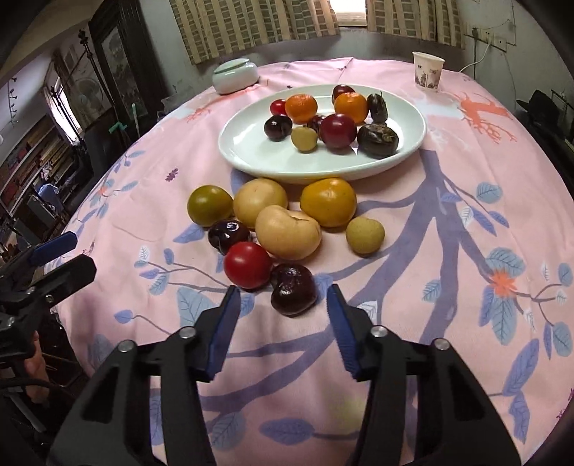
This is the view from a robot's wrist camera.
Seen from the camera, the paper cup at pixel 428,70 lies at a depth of 0.279 metres.
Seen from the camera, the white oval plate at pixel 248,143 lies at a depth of 0.270 metres.
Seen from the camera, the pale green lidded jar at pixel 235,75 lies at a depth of 0.475 metres.
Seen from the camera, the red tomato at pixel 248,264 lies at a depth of 0.139 metres.
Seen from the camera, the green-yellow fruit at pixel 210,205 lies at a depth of 0.181 metres.
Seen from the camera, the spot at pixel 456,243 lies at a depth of 0.134 metres.
